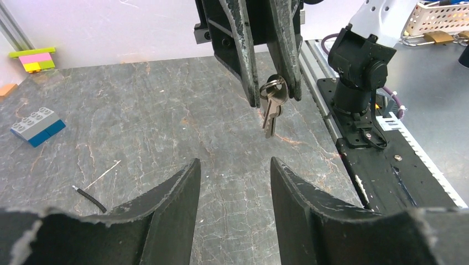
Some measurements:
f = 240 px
<question>Which direction and how far sideways to align the fingertips with the small silver key, in cm?</question>
<answer>1.9cm right</answer>
<question>How far does the TCP still need to travel forward to reach the level of the small silver key, in cm?</question>
<answer>about 0.6cm</answer>
